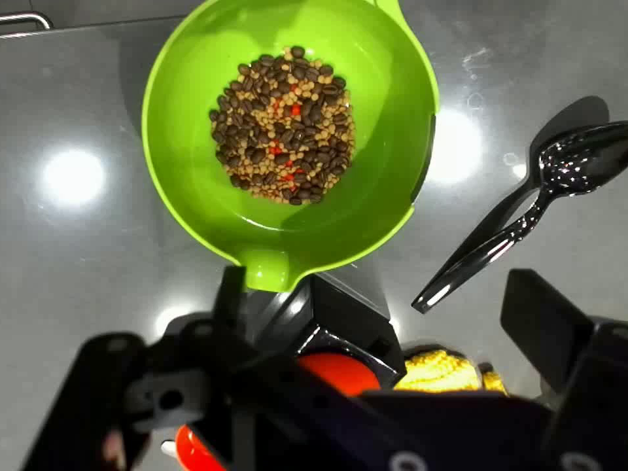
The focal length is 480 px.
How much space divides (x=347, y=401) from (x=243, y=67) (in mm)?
317

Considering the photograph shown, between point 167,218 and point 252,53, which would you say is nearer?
point 252,53

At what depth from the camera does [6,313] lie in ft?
1.484

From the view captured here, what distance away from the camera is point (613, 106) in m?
0.383

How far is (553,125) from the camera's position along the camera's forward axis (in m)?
0.388

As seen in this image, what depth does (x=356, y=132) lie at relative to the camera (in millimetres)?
382

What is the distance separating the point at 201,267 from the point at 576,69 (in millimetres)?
343

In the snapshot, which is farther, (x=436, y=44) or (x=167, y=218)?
(x=167, y=218)

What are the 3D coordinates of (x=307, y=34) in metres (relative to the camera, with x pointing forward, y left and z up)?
(0.350, 0.005, 0.146)

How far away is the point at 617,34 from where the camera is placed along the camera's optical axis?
1.186 feet

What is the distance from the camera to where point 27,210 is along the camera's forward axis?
40.7 centimetres

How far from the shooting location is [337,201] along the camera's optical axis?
399mm

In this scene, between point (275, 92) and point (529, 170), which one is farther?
point (529, 170)

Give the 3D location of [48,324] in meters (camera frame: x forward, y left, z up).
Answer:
(0.458, 0.261, -0.088)

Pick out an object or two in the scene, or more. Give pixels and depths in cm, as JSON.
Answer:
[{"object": "black spoon", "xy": [551, 176], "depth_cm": 38.7}, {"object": "cloth", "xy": [437, 372], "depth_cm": 46.6}]

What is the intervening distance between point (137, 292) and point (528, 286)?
0.377m

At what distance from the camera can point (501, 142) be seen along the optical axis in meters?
0.393

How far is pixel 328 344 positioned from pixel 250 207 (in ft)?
0.425
